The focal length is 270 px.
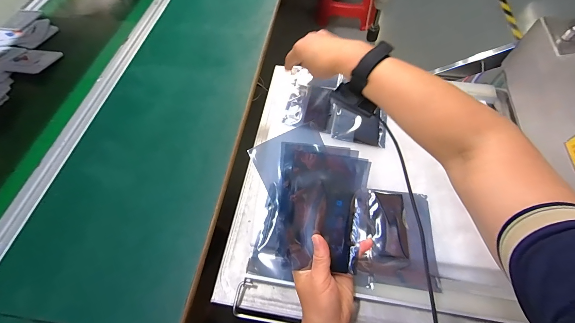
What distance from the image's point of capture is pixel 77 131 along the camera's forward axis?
51.2 cm

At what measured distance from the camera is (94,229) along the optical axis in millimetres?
429

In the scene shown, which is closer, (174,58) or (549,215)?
(549,215)

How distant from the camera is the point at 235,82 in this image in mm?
584

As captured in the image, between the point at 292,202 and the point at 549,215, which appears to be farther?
the point at 292,202

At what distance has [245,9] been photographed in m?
0.708

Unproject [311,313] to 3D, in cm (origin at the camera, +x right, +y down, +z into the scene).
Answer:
(2.8, 17.8, 31.7)

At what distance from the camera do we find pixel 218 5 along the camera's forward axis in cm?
72.5

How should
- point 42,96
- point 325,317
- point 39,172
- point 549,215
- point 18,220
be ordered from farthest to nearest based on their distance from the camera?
1. point 42,96
2. point 39,172
3. point 18,220
4. point 325,317
5. point 549,215

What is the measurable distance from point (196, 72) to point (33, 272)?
0.439 m

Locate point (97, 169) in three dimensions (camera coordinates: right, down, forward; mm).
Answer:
(-330, 14, 471)

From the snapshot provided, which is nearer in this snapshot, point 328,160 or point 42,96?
point 328,160

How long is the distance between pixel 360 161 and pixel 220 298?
0.919 feet

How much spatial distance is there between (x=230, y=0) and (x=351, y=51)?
51.6cm

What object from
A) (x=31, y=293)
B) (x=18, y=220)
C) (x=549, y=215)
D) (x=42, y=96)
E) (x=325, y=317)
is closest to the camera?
(x=549, y=215)

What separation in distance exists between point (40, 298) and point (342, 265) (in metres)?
0.411

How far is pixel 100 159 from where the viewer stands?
0.481m

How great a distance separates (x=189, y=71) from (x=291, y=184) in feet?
1.309

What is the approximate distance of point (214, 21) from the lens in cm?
68.2

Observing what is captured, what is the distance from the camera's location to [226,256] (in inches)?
16.67

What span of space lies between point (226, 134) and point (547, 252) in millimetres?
456

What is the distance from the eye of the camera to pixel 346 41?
0.395 meters

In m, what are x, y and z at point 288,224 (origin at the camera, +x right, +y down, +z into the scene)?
(0.001, 0.079, 0.340)
